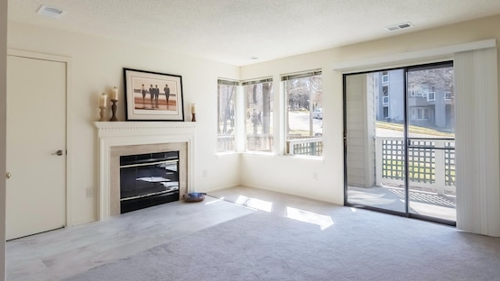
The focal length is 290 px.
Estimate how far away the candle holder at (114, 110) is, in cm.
391.0
